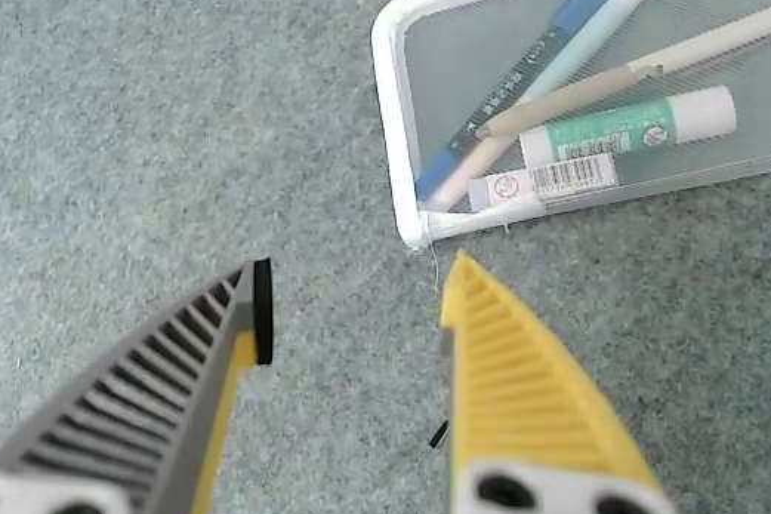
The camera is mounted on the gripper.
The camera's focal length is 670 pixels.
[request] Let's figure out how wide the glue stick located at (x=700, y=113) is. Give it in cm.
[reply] 1.8
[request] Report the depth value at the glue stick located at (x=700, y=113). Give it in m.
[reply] 0.281
